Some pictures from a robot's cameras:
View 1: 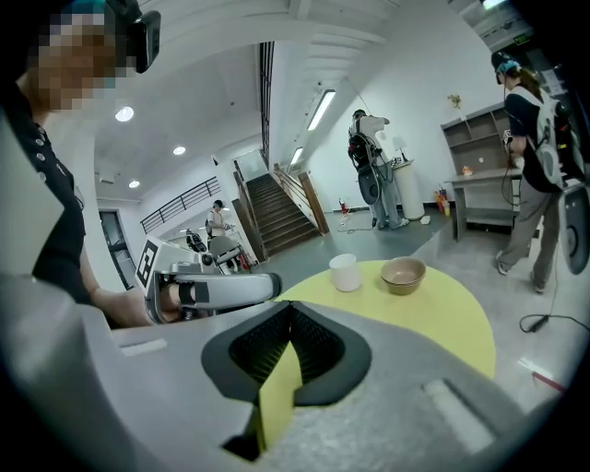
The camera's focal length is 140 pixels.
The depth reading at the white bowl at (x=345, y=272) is 37 centimeters.
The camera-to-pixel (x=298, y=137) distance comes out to 341 centimeters.
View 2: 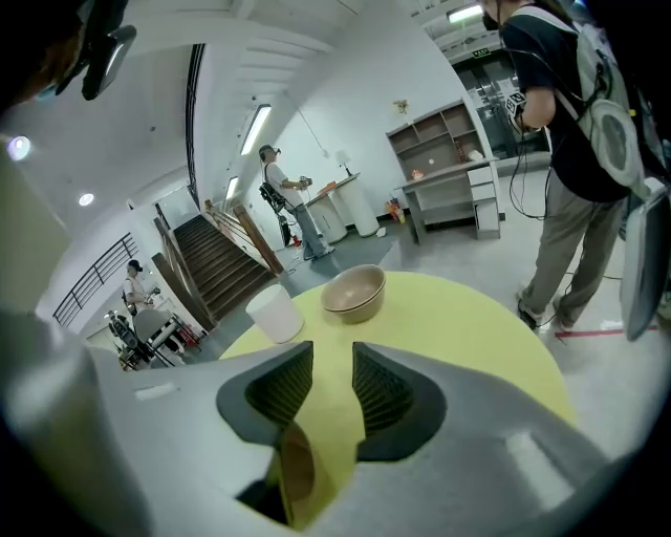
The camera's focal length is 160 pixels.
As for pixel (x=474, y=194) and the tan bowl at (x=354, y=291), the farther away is pixel (x=474, y=194).
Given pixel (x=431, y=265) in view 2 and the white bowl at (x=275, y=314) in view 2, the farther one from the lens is pixel (x=431, y=265) in view 2.
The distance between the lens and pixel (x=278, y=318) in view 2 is 27 centimeters.
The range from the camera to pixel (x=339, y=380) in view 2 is 18 centimeters.
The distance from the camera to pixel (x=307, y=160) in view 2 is 231 centimeters.
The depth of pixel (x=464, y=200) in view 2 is 129 centimeters.
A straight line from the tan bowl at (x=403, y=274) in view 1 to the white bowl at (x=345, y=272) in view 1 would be 17 centimeters long.
